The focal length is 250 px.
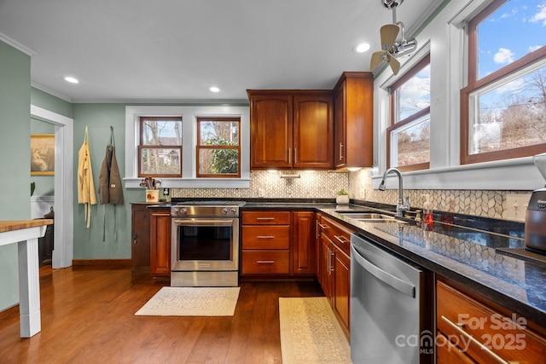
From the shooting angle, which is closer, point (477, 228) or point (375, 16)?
point (477, 228)

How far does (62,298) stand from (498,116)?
390 cm

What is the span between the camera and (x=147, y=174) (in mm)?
3693

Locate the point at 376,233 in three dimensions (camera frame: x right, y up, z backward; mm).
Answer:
(525, -260, -1265)

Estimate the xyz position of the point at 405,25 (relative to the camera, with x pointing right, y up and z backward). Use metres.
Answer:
(1.05, 1.25, -1.98)

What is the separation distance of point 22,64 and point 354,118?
10.9ft

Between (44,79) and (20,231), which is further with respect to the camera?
(44,79)

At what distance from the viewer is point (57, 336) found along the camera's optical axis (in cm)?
189

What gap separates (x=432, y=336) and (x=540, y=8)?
5.08 feet

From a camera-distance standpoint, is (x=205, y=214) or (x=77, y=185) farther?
(x=77, y=185)

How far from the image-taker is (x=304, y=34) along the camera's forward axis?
6.72 feet

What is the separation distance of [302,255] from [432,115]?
6.28 feet

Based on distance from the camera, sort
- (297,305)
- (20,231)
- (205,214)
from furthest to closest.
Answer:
(205,214) → (297,305) → (20,231)

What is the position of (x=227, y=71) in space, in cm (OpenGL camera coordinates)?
(-50, 121, -271)

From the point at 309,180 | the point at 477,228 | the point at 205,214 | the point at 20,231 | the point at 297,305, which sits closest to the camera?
the point at 477,228

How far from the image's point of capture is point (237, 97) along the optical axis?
3.51 m

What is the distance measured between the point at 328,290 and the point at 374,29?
2.21 metres

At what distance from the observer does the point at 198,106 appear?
11.8 ft

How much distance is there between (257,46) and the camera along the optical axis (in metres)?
2.23

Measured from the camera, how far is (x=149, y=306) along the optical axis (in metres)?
2.38

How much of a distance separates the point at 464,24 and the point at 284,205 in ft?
7.40

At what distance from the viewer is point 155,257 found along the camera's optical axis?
9.89 feet

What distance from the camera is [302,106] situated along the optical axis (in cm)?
322
